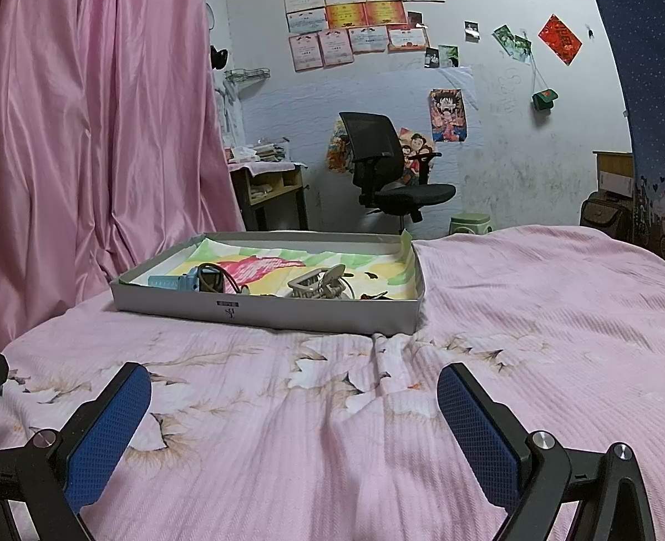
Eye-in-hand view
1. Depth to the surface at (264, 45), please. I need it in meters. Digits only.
1.996
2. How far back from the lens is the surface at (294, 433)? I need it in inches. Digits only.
6.9
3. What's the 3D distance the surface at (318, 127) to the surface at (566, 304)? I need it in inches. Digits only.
83.1
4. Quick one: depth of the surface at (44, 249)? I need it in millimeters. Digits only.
418
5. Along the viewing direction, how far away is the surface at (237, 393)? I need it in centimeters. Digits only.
21.6
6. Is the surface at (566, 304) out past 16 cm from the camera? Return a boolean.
true
